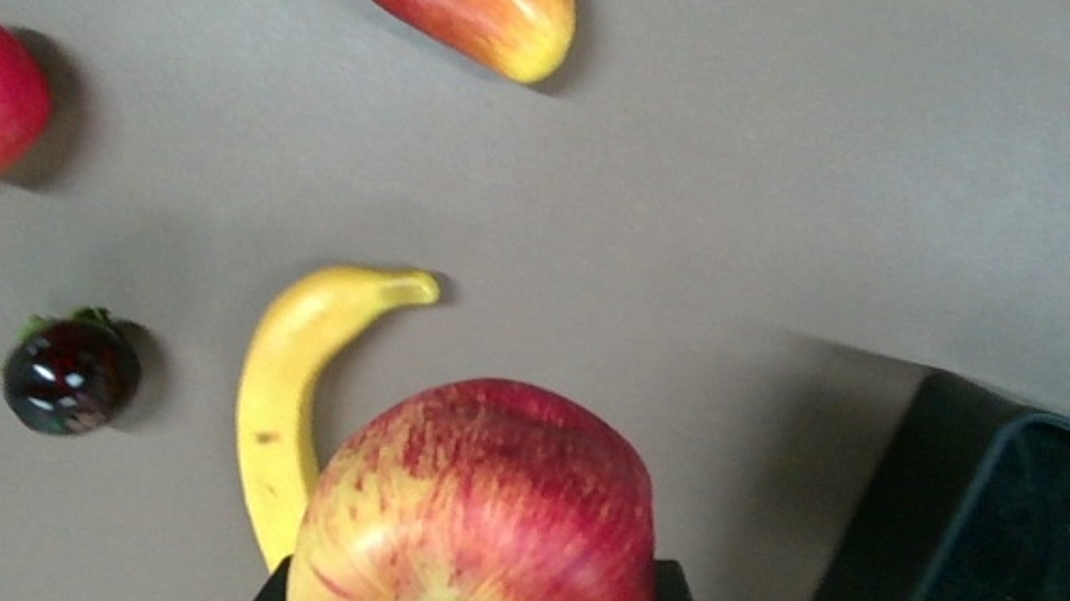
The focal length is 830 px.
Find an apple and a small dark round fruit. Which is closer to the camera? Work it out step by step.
Apple: pixel (472, 591), depth ≈ 12.7 cm
Small dark round fruit: pixel (69, 374), depth ≈ 39.6 cm
Compare the depths: 12.7 < 39.6
Closer to the camera: apple
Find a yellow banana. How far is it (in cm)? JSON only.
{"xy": [295, 399], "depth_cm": 39.7}
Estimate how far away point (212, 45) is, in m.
0.406
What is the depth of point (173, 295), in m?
0.433
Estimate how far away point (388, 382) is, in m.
0.428
